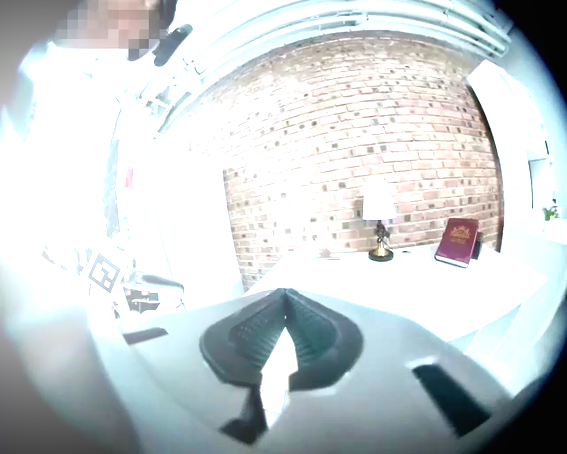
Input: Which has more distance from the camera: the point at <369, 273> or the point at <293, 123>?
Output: point at <293, 123>
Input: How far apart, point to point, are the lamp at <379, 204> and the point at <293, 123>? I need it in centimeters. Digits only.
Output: 71.3
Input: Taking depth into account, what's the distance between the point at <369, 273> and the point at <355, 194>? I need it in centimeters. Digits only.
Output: 43.0
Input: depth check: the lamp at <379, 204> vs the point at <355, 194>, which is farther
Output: point at <355, 194>
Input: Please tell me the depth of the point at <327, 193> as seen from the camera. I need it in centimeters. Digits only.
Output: 74.9
